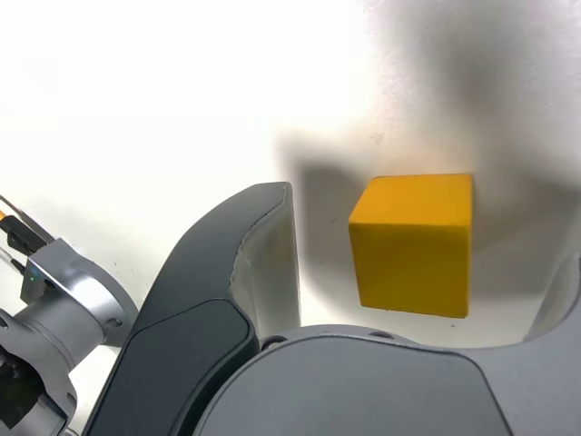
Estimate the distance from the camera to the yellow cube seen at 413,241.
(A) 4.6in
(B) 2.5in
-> (A) 4.6in
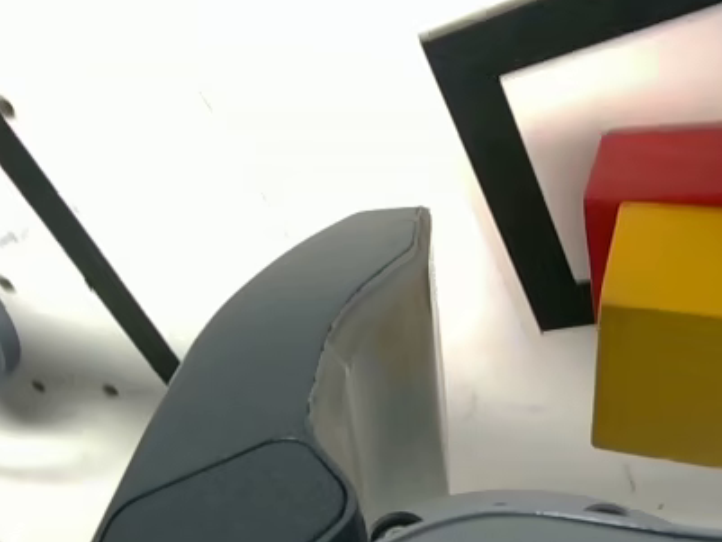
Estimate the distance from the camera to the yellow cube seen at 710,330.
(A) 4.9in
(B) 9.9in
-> (A) 4.9in
